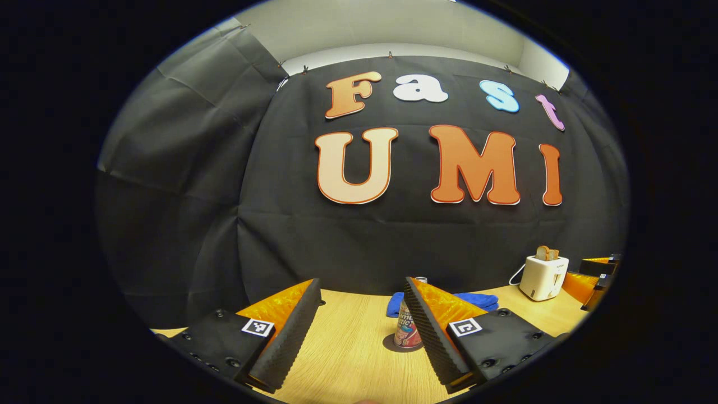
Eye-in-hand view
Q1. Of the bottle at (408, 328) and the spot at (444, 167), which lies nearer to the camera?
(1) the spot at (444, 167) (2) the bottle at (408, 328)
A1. 2

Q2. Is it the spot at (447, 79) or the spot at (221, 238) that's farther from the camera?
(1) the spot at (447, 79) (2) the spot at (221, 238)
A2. 1

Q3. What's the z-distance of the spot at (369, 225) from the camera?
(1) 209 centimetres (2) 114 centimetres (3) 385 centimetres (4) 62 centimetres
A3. 4

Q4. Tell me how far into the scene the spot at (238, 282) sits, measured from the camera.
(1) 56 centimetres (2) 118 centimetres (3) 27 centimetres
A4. 1

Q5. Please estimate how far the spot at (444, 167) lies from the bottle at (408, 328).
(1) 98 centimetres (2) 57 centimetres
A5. 2

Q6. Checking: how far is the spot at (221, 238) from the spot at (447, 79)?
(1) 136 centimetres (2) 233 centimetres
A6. 1

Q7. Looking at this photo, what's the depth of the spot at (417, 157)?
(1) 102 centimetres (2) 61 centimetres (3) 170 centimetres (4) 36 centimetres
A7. 2

